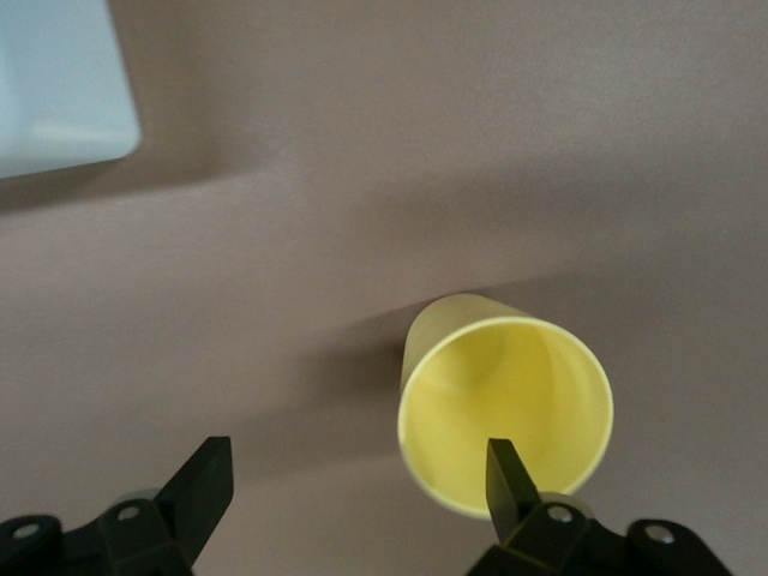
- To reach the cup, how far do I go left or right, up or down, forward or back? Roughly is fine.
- Right by 6 cm, then up by 1 cm, then forward by 8 cm
